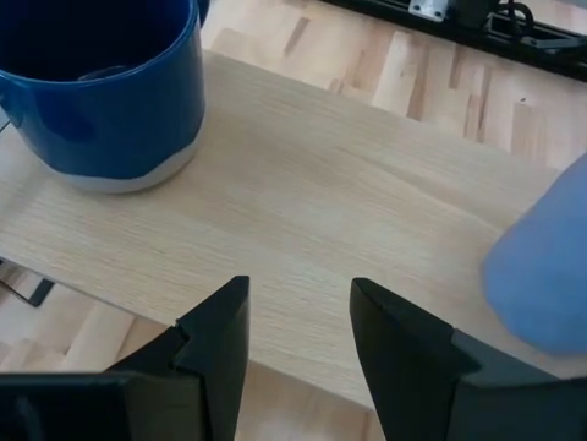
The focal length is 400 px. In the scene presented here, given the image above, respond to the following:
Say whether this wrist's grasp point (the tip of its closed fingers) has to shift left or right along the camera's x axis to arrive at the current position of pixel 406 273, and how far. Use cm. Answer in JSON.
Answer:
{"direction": "right", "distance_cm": 6.2}

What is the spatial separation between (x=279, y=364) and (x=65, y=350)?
211mm

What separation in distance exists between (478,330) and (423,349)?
0.175 meters

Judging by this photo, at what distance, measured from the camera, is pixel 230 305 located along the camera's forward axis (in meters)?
0.084

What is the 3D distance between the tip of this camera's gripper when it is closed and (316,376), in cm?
10.3

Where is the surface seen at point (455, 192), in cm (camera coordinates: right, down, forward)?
(10.4, -1.8, 26.3)

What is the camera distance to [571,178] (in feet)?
0.581

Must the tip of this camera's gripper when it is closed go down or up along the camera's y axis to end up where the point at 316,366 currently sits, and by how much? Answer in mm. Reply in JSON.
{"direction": "down", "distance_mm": 53}

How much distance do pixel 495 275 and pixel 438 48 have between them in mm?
445

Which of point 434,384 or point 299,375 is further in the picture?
point 299,375

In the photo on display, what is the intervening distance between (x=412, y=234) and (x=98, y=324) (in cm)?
25.9

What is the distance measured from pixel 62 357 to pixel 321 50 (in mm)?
457

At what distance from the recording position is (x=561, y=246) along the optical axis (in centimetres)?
17.7

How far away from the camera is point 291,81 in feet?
0.937

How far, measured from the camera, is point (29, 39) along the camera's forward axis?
201mm

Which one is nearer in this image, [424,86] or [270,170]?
[270,170]

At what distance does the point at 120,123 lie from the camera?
0.176m

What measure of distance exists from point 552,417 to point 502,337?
0.202 metres

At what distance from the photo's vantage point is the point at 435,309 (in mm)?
222

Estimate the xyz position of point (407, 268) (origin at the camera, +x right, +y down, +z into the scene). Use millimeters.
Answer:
(65, 28, 232)

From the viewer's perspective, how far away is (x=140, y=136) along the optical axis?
190mm

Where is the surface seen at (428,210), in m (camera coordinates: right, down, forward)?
(0.084, -0.006, 0.253)

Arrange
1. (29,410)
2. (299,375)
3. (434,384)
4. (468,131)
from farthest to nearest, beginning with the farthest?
1. (468,131)
2. (299,375)
3. (434,384)
4. (29,410)

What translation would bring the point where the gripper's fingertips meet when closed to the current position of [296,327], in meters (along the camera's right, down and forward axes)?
(-0.001, 0.036, 0.097)

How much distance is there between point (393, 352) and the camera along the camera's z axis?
79mm

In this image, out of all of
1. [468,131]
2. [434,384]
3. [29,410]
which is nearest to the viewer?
[29,410]

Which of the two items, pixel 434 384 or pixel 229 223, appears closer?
pixel 434 384
